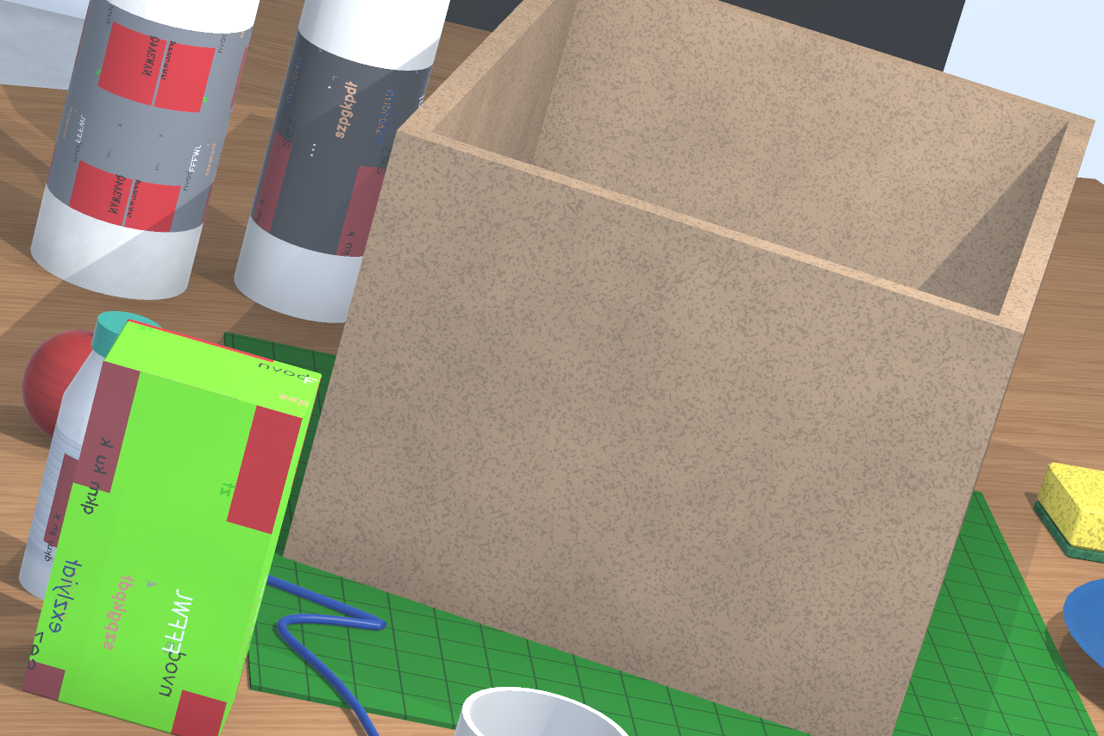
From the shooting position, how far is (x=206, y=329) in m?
2.259

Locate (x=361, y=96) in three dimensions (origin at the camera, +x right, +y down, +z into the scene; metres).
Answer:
(-0.102, -0.146, 2.268)

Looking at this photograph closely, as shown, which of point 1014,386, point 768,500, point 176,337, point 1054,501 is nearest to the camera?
point 176,337

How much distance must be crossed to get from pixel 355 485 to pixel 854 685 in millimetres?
252

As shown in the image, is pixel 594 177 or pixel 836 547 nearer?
pixel 836 547

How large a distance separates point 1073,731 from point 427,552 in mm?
335

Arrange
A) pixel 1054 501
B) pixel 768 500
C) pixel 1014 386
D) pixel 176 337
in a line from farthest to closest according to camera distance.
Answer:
pixel 1014 386 → pixel 1054 501 → pixel 768 500 → pixel 176 337

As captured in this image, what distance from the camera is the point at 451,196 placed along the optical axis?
1.933m

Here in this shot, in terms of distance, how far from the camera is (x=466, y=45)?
3505mm

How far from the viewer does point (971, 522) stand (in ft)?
7.513

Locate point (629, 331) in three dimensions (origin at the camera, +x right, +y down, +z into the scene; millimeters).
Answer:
(35, -17, 1935)

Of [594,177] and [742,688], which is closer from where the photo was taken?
[742,688]

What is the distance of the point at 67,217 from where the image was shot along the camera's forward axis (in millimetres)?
2262

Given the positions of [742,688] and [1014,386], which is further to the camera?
[1014,386]

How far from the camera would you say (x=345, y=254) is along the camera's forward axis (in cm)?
230.3

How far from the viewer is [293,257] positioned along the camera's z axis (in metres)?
2.301

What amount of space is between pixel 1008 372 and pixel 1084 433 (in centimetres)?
59.0

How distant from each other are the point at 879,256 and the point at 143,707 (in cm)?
64.8

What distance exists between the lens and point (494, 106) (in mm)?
2116

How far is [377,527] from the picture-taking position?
198.9cm

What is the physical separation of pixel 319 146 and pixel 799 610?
0.463 m

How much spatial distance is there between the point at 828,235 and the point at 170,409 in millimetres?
638

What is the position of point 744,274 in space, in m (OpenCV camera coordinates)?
(0.088, -0.043, 1.915)
